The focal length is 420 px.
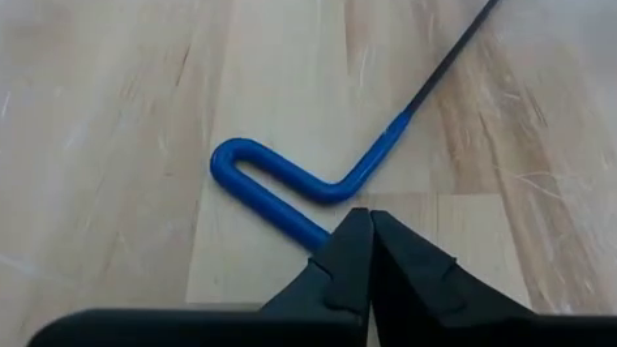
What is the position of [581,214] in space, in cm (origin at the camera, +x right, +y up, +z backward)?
(10.7, -1.6, -16.1)

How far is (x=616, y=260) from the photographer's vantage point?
15.2 centimetres

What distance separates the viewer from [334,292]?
0.065 meters

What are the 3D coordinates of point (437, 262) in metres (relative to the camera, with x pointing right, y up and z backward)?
(0.023, -0.016, -0.074)

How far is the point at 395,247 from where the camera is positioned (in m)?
0.082

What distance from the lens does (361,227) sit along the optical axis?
9.3 cm

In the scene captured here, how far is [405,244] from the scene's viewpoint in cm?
8.3

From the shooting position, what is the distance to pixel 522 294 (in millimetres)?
150

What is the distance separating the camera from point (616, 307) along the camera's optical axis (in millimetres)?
150

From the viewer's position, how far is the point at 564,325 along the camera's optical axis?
0.112 ft

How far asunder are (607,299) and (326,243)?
0.128 m

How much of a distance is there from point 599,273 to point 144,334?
6.64 inches
